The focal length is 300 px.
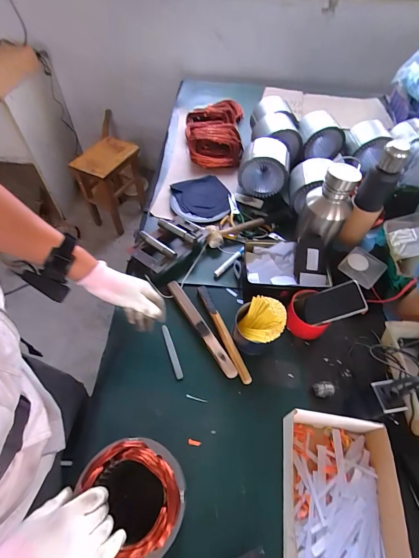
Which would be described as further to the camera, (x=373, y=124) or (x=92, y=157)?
(x=92, y=157)

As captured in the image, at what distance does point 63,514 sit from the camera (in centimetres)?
34.5

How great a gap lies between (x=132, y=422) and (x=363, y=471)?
0.45 meters

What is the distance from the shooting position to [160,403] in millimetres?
631

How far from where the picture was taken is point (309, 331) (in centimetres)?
69.5

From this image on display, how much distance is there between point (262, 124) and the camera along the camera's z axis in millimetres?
1044

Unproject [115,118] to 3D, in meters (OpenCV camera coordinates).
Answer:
(-0.625, -1.075, 1.999)

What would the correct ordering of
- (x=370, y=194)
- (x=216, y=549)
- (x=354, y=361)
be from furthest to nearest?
(x=370, y=194) → (x=354, y=361) → (x=216, y=549)

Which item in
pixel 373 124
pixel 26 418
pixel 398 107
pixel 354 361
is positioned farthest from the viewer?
pixel 398 107

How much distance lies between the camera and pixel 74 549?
13.29 inches

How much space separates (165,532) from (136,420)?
23.3 centimetres

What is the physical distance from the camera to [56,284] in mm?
477

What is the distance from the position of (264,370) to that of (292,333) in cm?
11.8

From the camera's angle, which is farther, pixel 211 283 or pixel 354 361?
pixel 211 283

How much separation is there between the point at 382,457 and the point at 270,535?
0.816 feet

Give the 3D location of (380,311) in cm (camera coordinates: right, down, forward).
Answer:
(44.6, 8.6, 77.9)

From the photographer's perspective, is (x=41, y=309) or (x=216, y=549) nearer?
(x=216, y=549)

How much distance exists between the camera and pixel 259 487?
54.2 cm

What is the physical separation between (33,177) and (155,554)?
1.96 m

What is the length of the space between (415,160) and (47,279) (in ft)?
3.21

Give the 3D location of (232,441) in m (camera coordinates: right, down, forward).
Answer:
(0.046, 0.318, 0.587)

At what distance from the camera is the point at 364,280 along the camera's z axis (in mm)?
791

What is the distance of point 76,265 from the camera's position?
47.0 centimetres
